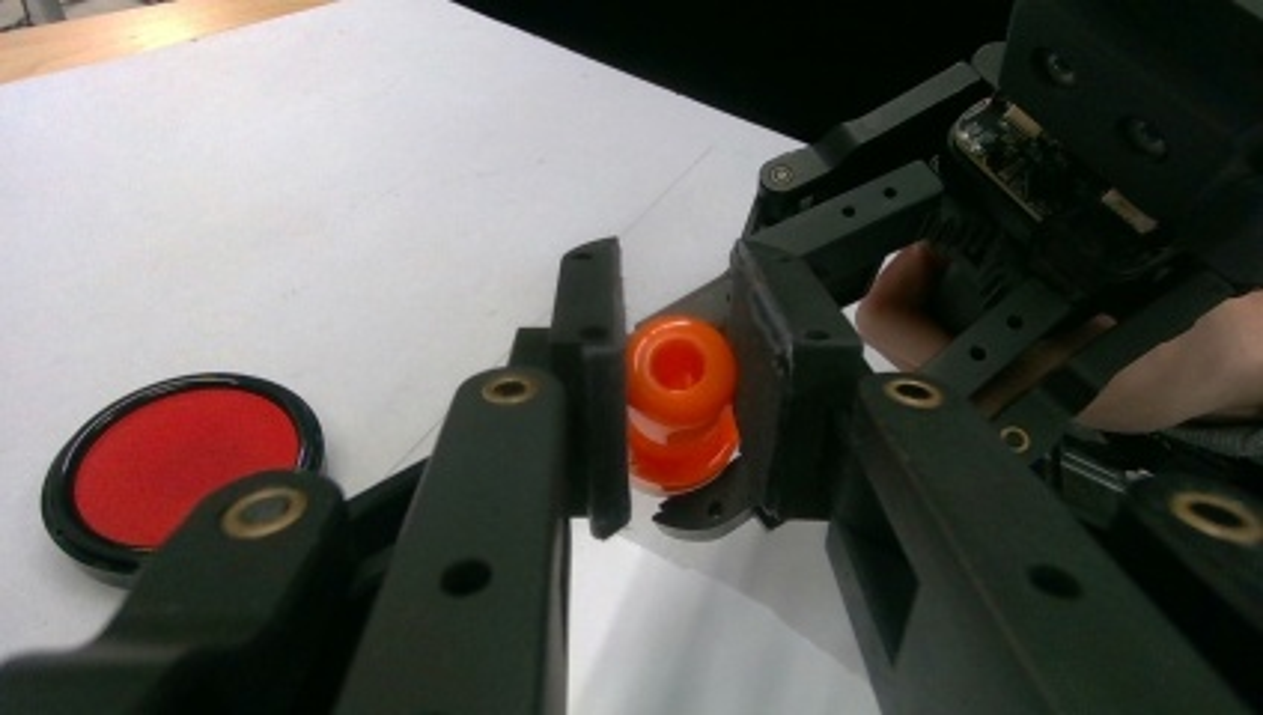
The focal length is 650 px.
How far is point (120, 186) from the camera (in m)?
0.281
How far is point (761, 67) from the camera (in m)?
0.669
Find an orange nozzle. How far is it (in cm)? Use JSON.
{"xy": [680, 364], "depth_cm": 10.5}
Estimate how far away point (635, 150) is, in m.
0.402
